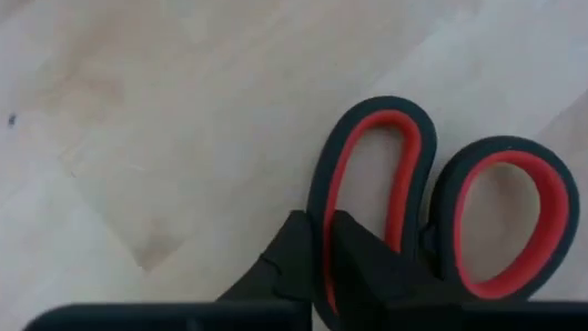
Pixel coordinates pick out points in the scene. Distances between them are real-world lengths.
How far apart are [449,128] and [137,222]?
0.098 metres

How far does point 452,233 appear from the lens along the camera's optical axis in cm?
9.9

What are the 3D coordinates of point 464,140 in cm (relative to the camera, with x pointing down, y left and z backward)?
(-0.8, -5.2, -11.0)

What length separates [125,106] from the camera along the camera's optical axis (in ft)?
0.349

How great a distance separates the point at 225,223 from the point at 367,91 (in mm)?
58

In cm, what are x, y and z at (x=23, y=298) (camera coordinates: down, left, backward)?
(3.8, 7.7, -9.9)

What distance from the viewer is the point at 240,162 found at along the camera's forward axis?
10.6 cm

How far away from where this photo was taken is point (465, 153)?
0.102m

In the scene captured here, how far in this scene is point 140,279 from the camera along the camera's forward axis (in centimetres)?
10.1

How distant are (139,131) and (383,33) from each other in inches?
3.17

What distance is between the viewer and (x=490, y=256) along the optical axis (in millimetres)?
107

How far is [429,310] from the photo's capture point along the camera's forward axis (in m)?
0.044

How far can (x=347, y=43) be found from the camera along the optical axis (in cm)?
11.2

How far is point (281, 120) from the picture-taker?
4.26 inches

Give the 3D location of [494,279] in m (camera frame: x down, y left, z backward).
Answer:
(0.032, -0.057, -0.102)

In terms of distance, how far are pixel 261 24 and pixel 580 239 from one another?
4.61 inches

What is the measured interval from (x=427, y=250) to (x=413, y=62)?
2.24 inches

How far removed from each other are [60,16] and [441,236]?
13.0 cm
